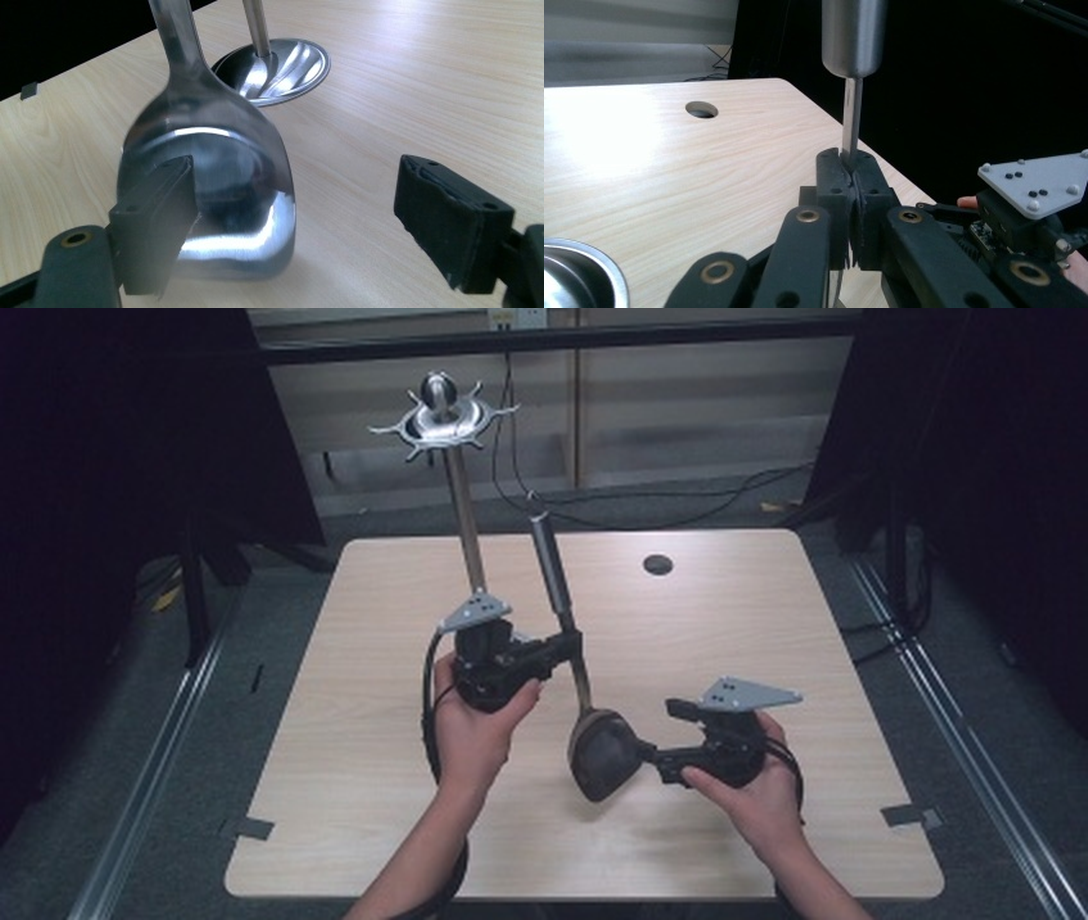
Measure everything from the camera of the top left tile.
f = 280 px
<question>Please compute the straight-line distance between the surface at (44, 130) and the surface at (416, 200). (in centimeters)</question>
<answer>Approximately 39.9 centimetres.</answer>
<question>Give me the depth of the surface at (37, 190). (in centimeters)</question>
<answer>Looks like 25.3 centimetres.</answer>
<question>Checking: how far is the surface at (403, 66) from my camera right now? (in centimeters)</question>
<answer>28.7 centimetres.</answer>
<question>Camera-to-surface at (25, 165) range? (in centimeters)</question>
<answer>28.4 centimetres from the camera.</answer>
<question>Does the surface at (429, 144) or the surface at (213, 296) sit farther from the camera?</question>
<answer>The surface at (429, 144) sits farther back.</answer>
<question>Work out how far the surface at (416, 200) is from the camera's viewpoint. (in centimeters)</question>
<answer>It's 8.5 centimetres away.</answer>
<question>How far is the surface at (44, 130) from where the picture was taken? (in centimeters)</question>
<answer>The camera is 32.8 centimetres from the surface at (44, 130).</answer>
